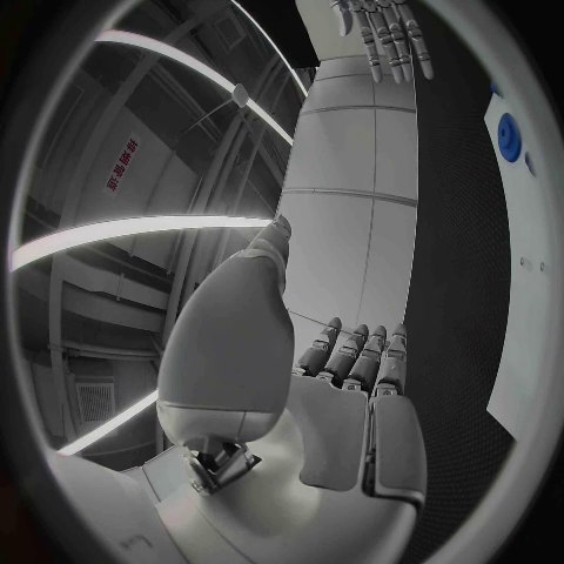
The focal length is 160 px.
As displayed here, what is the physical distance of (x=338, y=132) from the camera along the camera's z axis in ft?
3.695

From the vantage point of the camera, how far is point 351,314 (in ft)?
3.157

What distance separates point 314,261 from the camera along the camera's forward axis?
113.5cm

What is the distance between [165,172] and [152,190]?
0.270 m

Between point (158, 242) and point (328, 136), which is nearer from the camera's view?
point (328, 136)

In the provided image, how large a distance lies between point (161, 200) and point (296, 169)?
1787 millimetres

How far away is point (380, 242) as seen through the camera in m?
0.923

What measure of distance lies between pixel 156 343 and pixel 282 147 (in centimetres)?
395.8

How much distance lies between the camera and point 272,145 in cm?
297.5

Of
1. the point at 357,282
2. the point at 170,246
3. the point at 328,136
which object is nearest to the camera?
the point at 357,282

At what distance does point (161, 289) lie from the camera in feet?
6.199

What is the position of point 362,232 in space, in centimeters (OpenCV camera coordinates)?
(53.5, -27.7, 98.8)

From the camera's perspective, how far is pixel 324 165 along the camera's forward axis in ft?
3.891

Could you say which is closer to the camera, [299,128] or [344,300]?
[344,300]

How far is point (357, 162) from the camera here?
103.6 cm

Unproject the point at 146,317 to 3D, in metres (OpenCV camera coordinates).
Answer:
(-1.941, 0.399, 1.710)

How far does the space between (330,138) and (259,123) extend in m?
1.800

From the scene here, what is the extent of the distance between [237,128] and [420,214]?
2618mm

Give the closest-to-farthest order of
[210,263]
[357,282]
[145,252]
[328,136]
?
[357,282]
[328,136]
[145,252]
[210,263]

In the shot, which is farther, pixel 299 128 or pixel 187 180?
pixel 187 180

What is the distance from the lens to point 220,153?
71.61 inches

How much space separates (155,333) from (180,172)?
1.994 m

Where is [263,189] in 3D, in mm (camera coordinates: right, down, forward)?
(-442, -1601, 3184)
